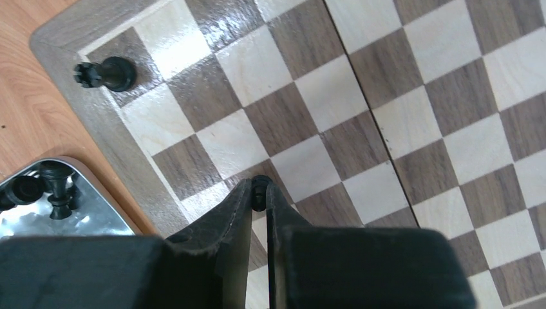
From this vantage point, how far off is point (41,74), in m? 0.170 metres
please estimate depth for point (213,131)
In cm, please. 15.0 centimetres
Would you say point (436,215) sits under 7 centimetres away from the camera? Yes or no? No
